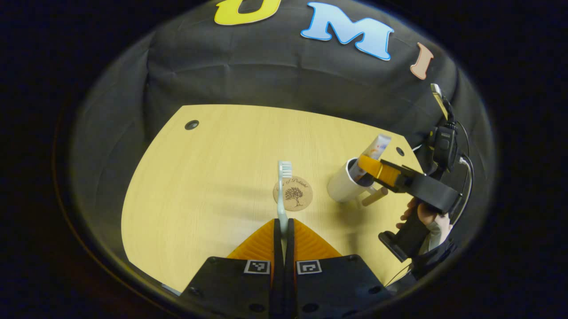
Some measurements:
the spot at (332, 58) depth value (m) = 0.423
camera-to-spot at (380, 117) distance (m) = 0.648
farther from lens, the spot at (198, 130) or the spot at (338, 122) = spot at (338, 122)
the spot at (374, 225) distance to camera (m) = 0.296
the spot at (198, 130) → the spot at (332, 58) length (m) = 0.644
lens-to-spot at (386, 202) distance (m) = 0.343
